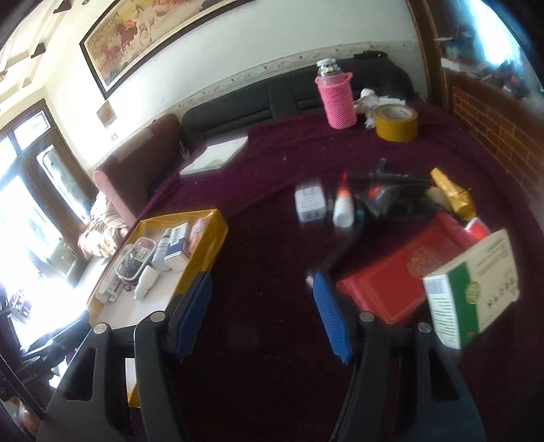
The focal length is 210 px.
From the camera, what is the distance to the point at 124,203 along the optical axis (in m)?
1.20

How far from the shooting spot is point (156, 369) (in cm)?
4.6

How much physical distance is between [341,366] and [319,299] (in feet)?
0.35

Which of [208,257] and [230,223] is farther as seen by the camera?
[230,223]

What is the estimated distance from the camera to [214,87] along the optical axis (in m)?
1.47

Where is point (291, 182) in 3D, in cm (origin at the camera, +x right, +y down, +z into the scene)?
(5.2, -7.2, 37.2)

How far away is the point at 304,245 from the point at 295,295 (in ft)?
0.23

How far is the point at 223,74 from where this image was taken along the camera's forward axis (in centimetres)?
138.1

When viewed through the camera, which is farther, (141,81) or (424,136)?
(141,81)

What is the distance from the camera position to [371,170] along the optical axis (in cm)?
31.7

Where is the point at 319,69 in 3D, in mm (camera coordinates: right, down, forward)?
(138, -370, 392)

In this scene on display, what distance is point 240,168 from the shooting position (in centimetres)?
49.3

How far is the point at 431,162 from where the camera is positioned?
272 mm

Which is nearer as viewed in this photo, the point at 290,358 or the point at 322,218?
the point at 290,358

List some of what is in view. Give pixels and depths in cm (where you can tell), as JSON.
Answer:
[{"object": "gold packet", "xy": [452, 194]}, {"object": "tray", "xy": [211, 235], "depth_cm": 29.9}]

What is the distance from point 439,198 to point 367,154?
202 mm

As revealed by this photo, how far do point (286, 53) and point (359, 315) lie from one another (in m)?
1.74

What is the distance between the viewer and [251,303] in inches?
8.97
